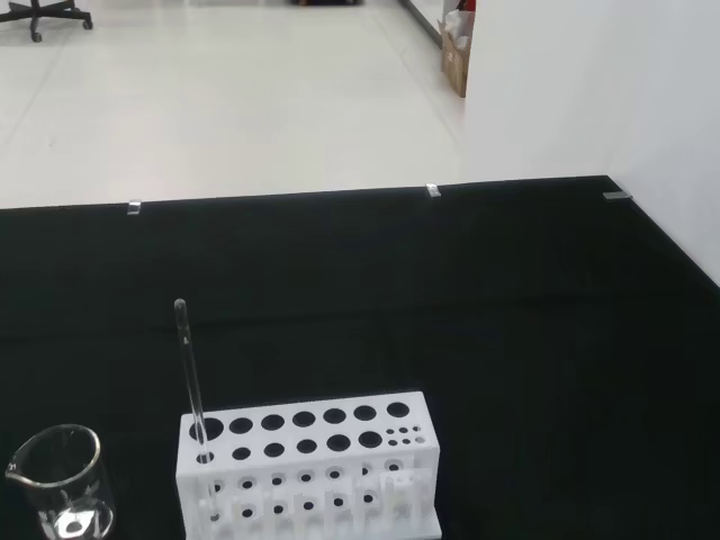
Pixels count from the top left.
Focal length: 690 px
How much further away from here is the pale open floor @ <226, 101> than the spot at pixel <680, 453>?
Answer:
2.563 m
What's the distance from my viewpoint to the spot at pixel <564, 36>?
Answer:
1.392 m
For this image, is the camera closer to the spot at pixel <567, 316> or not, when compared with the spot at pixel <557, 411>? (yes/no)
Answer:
no
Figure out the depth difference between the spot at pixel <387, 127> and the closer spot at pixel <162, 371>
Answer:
2.294 m
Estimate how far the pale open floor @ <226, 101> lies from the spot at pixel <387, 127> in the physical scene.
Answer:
0.802 m
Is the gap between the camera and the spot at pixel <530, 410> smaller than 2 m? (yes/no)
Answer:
yes
